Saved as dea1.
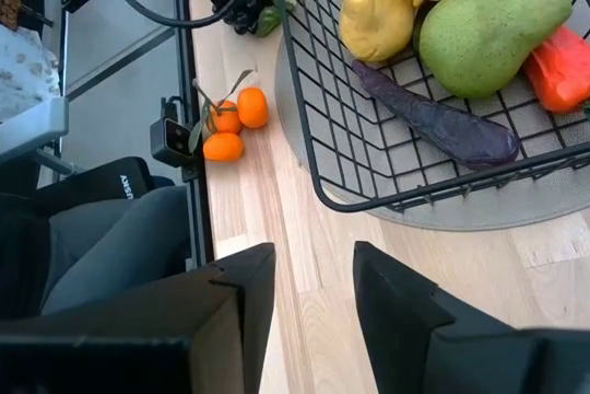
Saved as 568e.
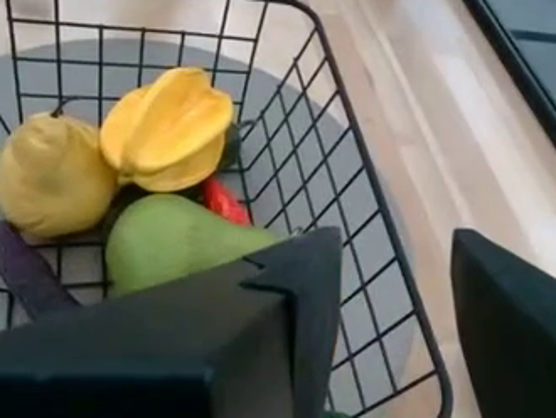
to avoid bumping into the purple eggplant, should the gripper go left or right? right
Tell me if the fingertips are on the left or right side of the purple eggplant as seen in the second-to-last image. left
